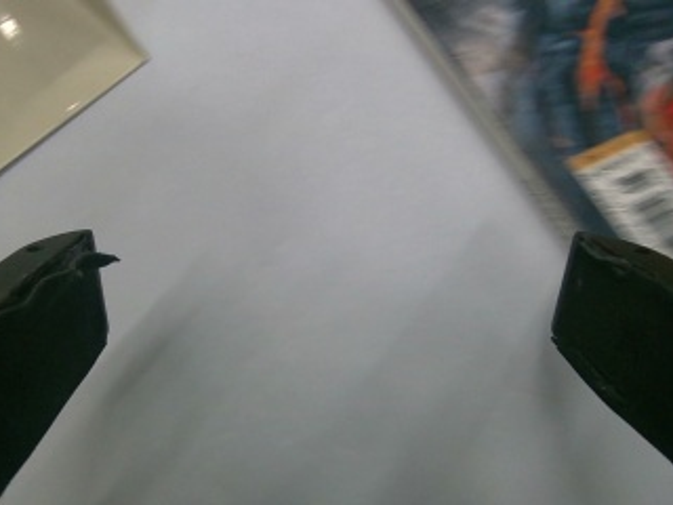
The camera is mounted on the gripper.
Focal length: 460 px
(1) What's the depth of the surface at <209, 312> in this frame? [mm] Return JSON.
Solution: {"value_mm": 109}
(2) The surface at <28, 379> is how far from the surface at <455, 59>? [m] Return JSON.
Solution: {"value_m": 0.129}
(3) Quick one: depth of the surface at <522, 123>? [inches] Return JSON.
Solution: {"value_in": 5.0}
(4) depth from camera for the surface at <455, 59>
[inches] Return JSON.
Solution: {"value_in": 5.3}
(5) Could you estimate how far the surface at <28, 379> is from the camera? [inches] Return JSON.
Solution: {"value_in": 2.4}
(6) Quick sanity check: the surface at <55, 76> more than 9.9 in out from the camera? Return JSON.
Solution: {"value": false}
